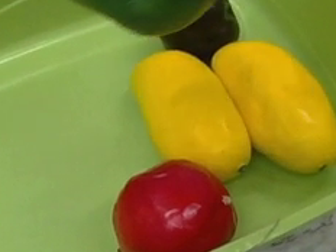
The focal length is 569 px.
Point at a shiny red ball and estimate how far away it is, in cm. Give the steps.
Location: (174, 213)
Opposite edges: (116, 235), (226, 190)
Span in pixels = √((226 − 116)² + (235 − 190)²) = 119 px
True span ≈ 7.1 cm
Distance from the camera = focal length × true span / span in pixels = 569 × 7.1 / 119 = 33.9 cm
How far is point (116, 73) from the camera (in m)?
0.46
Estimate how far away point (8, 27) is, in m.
0.44
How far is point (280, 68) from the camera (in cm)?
39.4
